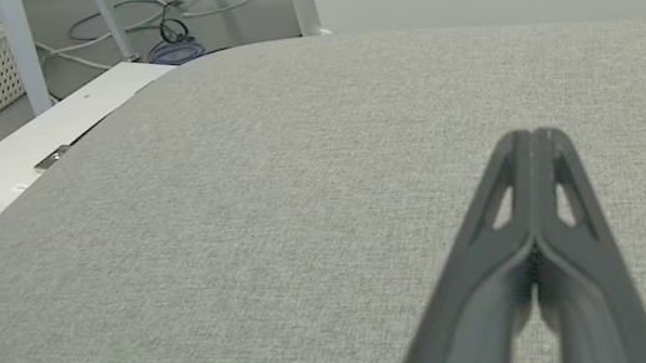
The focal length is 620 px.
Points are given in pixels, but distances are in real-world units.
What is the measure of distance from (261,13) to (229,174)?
4.200ft

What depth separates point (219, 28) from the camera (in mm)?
1568

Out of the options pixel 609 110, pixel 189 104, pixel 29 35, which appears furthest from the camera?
pixel 29 35

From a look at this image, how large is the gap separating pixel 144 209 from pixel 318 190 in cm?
10.0

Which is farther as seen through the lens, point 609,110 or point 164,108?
point 164,108

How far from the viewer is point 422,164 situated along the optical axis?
1.092ft

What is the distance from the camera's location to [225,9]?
165.0 cm

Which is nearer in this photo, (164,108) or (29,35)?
(164,108)

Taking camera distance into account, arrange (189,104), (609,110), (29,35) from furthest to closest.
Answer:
(29,35) > (189,104) > (609,110)

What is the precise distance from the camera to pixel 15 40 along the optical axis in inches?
45.80

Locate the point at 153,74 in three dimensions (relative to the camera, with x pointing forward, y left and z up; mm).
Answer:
(1010, 244, 164)

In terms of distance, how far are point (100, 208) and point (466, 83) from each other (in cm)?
22.6

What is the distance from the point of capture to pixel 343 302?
0.281 metres

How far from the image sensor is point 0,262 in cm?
39.2

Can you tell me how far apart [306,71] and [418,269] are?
0.230m

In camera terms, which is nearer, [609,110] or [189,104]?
[609,110]

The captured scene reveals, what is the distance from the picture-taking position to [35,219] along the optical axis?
418 millimetres

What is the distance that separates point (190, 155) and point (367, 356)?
8.03 inches

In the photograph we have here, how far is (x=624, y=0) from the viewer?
631 mm

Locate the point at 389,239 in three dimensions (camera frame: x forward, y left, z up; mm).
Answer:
(299, -32, -28)

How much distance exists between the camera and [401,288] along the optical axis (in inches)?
10.82

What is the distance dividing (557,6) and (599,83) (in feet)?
1.202

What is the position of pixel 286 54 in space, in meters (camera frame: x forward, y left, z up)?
(0.511, 0.028, 0.103)
